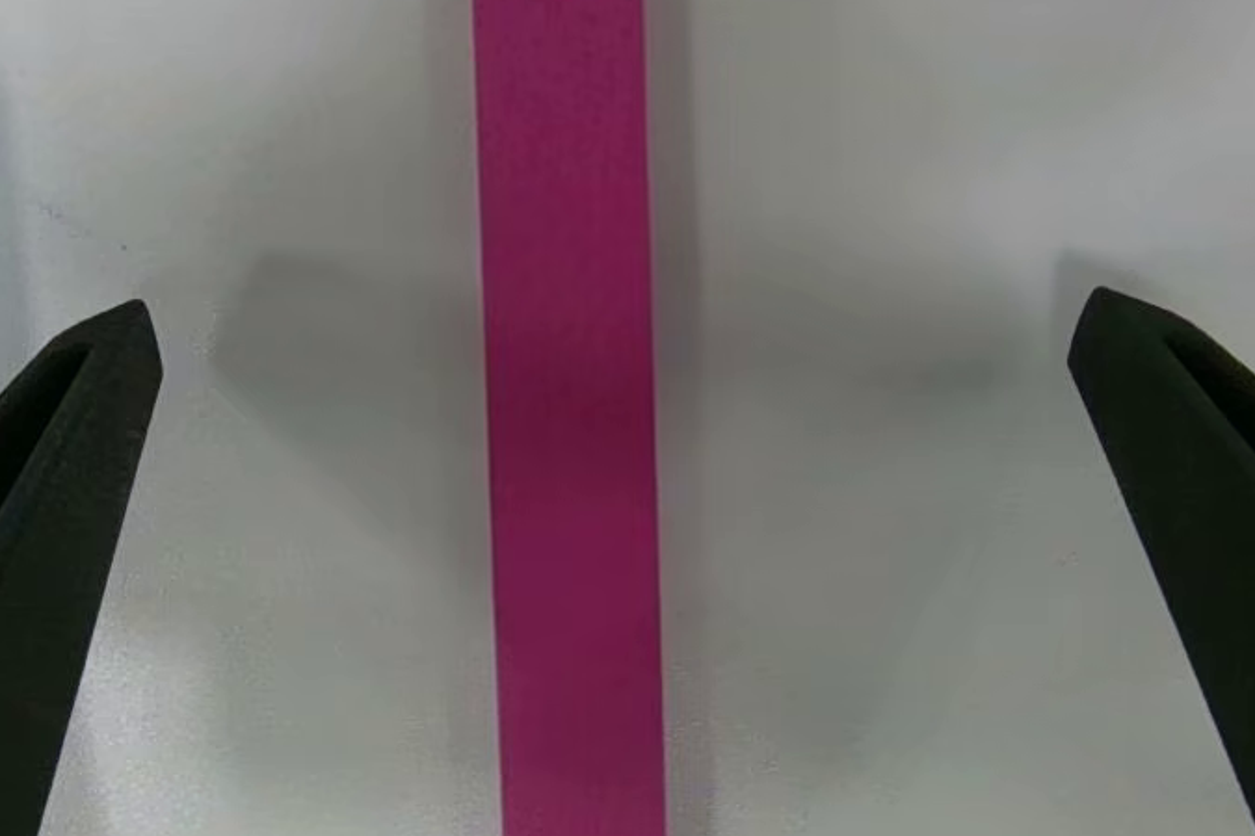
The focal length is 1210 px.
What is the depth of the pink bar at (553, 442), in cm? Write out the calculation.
Real size ≈ 1.8 cm
Edges: (487, 445), (654, 440)
Size in the image = √((654 − 487)² + (445 − 440)²) = 167 px
Depth = focal length × real size ÷ size in the image = 1210 × 1.8 ÷ 167 = 13.0 cm
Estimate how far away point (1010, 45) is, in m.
0.13
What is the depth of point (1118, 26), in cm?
13.0
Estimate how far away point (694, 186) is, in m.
0.13
